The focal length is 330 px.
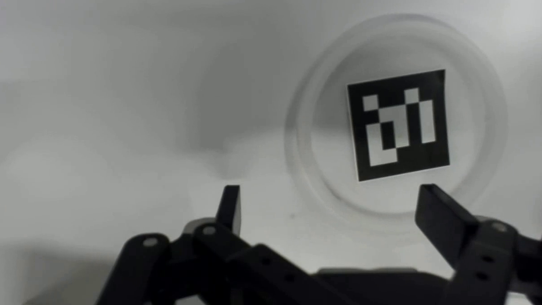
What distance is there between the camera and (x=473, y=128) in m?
0.194

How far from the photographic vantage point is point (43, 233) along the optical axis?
0.592 feet

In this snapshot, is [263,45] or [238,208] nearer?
[238,208]

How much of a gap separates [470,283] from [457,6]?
16.0cm

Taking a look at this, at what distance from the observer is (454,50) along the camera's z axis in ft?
0.611

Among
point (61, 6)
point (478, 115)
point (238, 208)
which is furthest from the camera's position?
point (478, 115)

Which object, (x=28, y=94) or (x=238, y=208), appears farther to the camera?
(x=28, y=94)

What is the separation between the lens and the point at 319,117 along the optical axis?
18.4 cm

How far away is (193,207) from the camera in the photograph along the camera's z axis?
0.185m

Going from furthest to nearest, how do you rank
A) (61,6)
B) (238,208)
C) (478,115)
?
1. (478,115)
2. (61,6)
3. (238,208)

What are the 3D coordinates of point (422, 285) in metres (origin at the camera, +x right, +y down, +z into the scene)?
(0.041, 0.036, 0.091)

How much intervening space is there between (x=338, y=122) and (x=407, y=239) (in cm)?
8.3

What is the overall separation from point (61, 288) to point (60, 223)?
3.9 cm

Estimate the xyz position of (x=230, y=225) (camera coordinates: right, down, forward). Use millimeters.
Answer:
(-15, 28, 126)

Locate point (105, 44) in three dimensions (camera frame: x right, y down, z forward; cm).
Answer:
(-8.5, -5.6, 16.9)

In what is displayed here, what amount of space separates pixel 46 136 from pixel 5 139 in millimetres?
21

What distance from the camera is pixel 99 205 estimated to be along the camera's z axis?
18.1cm

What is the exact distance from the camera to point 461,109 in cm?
19.1

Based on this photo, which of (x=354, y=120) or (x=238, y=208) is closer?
(x=238, y=208)

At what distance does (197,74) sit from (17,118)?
0.096m

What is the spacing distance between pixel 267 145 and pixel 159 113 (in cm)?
6.0

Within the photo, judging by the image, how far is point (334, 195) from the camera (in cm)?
19.1

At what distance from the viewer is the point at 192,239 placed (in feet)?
0.371
